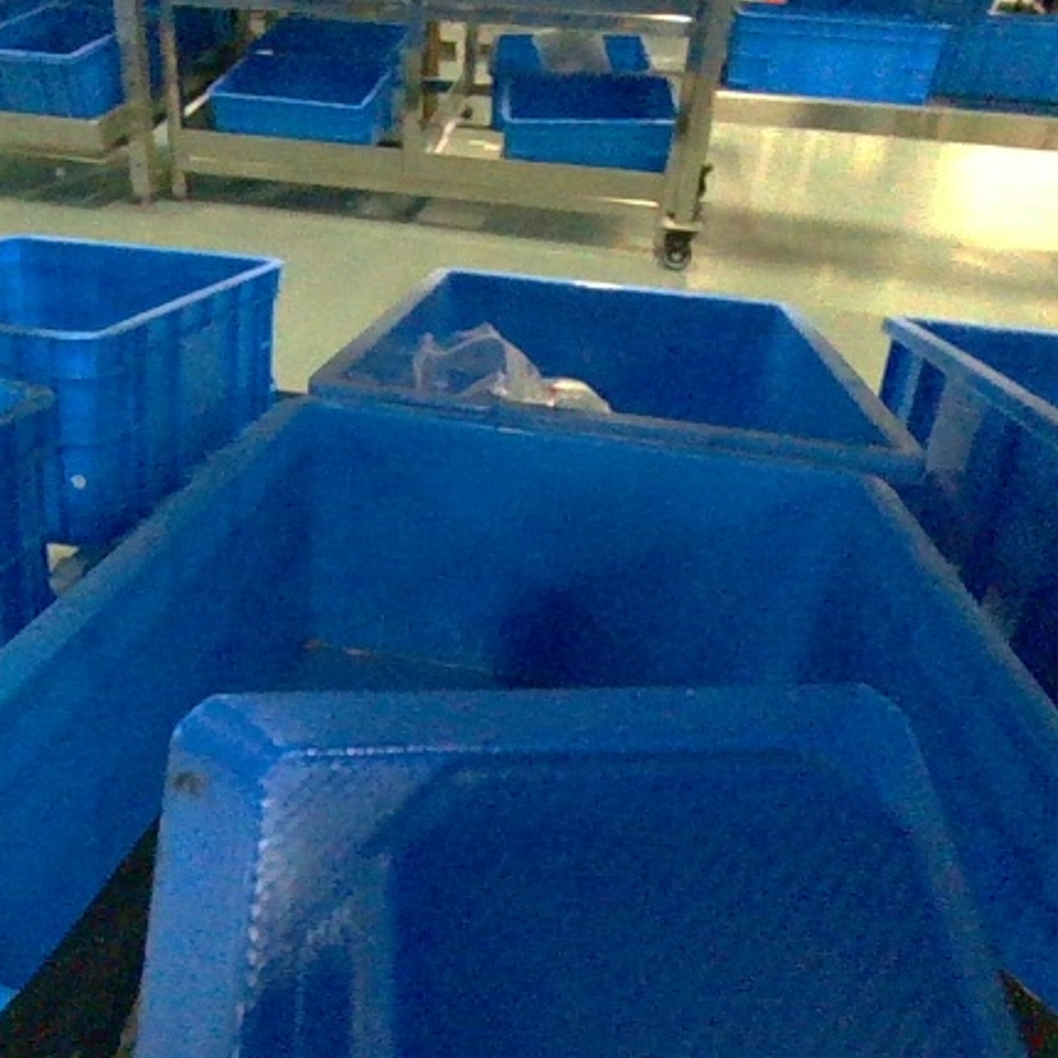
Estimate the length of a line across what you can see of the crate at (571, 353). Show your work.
Physical size ≈ 34.8 cm
Edge pixels: (374, 324), (873, 398)
Size in the image = √((873 - 374)² + (398 - 324)²) = 504 px
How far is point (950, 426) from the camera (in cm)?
76.4
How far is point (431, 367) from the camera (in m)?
0.79
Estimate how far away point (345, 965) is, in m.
0.07
